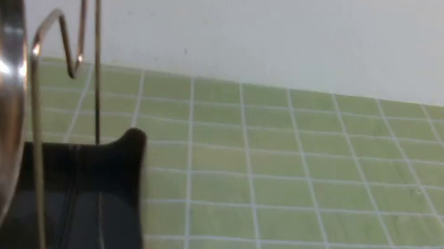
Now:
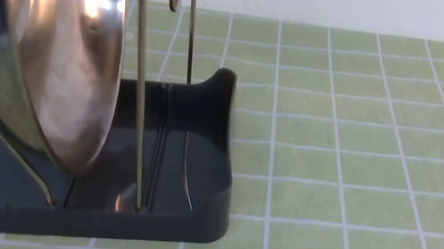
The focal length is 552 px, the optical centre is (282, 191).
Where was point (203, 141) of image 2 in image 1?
[115, 203]
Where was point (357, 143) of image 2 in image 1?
[273, 198]
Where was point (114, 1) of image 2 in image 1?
[14, 65]
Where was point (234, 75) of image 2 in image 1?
[143, 134]
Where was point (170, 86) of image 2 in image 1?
[78, 147]
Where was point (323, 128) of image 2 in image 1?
[239, 183]
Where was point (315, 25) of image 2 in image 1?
[227, 80]
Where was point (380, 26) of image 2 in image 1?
[290, 82]
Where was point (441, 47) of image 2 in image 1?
[348, 101]
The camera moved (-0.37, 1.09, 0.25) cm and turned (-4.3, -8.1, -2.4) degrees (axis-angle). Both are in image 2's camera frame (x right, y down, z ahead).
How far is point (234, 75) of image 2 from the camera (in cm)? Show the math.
Same point in image 1: (143, 134)
Lens distortion: small
Corrected for the turn = (143, 134) rotated by (4.3, 8.1, 2.4) degrees = (226, 90)
Shift in y = 90 - 75 = 15 px
Pixels from centre = 90 - 191 = -101 px
Depth = (focal length × move down - pixels from centre × move ahead) / shift = (552 × 1.09 - (-101) × 0.25) / 15 = (601.68 - (-25.25)) / 15 = 626.93 / 15 = 41.8 cm
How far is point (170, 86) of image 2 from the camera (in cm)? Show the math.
Same point in image 1: (78, 147)
Lens distortion: small
Corrected for the turn = (78, 147) rotated by (4.3, 8.1, 2.4) degrees = (164, 101)
Shift in y = 101 - 86 = 15 px
Pixels from centre = 101 - 191 = -90 px
Depth = (focal length × move down - pixels from centre × move ahead) / shift = (552 × 1.09 - (-90) × 0.25) / 15 = (601.68 - (-22.5)) / 15 = 624.18 / 15 = 41.6 cm
